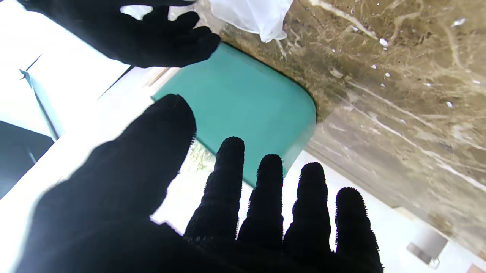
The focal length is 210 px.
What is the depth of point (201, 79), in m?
0.321
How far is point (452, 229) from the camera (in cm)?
35.0
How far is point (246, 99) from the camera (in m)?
0.286
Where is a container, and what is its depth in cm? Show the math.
Location: (243, 110)
Endpoints: (207, 149), (274, 69)
Span in the image = sqrt((274 - 207)^2 + (149 - 69)^2) = 104 px
Actual span ≈ 14.5 cm
Distance = focal length * actual span / span in the image = 210 * 14.5 / 104 = 29.3 cm
